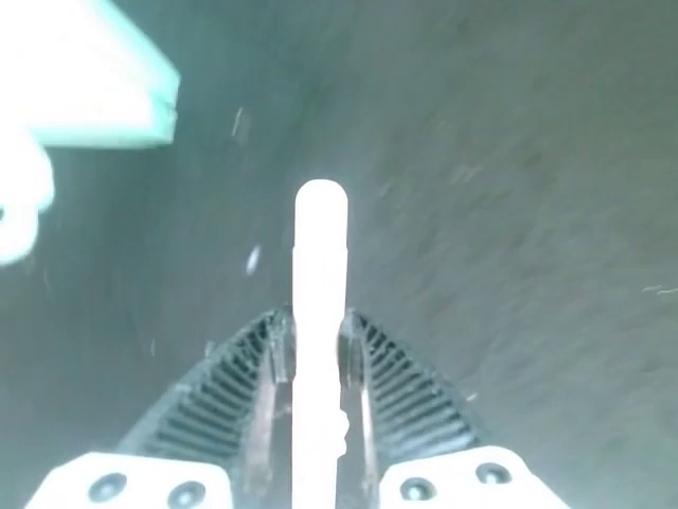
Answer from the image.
> the camera and point x=382, y=129 less than 3 inches apart? True or false?
false
> Using depth, how far is point x=272, y=188 from point x=550, y=129, in inches? Digits only.
5.0
> Say the depth of point x=171, y=345. (Unit: inches) Digits only.
8.2
> Report the depth value at point x=550, y=129. (Unit: inches) Digits only.
8.6
> Distance from point x=171, y=345 to point x=388, y=480, in inches? Digits only.
6.0
> How far is point x=272, y=188 from me, looking through this camera, in inches? Digits only.
8.3
> Need to know the nearer one: point x=388, y=480 or point x=164, y=366.
point x=388, y=480
